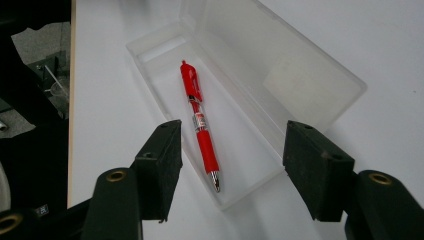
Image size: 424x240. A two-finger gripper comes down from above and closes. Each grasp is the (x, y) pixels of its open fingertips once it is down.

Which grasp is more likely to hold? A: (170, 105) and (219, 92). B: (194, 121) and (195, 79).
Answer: A

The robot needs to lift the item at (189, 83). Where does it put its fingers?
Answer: [[182, 120], [214, 111]]

